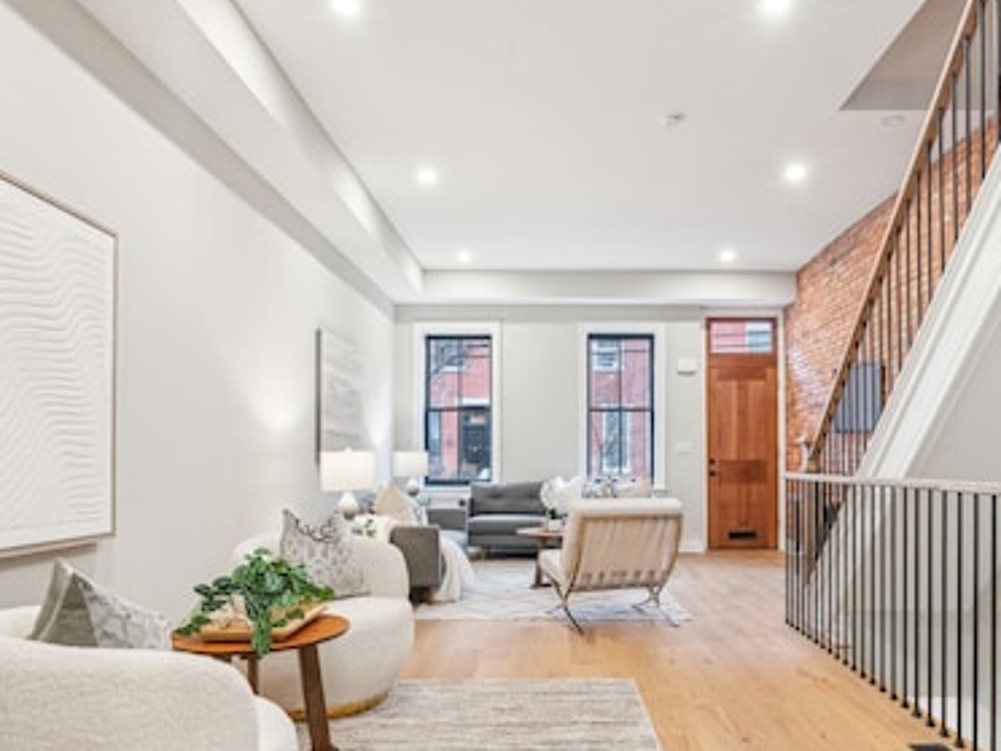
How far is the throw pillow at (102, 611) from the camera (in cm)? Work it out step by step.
Opposite edges: (42, 602), (171, 643)
Physical size ≈ 28.8 cm
Size in pixels = √((171 − 42)² + (643 − 602)²) = 135 px
Focal length ≈ 770 px
Depth = focal length × physical size / size in pixels = 770 × 28.8 / 135 = 164.3 cm
